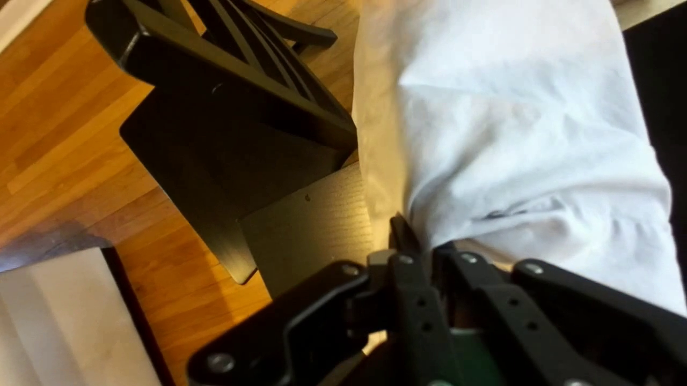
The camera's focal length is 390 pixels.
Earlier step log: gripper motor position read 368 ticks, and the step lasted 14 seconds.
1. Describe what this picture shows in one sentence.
A black gripper is at a piece of white fabric, with dark wooden furniture, including a slatted chair, standing on a wooden floor beside it.
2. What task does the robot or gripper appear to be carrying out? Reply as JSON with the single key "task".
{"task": "handling or folding fabric"}
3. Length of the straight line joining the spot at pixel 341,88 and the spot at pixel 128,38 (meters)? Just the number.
1.03
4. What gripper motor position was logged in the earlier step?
The gripper motor position was logged as 368 ticks.
